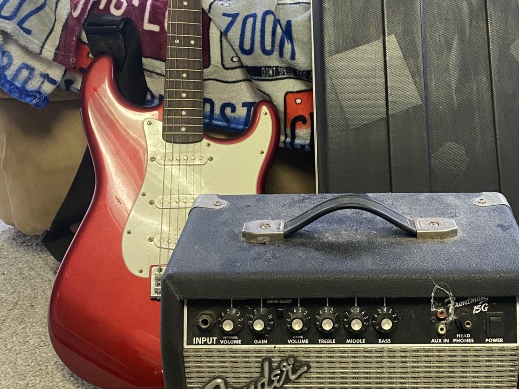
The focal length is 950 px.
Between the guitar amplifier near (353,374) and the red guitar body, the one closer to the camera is the guitar amplifier.
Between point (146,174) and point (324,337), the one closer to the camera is point (324,337).
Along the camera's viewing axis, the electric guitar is 1.41 metres out.
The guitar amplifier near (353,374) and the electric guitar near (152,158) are 0.54 metres apart.
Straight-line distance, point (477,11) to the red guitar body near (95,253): 0.65 metres.
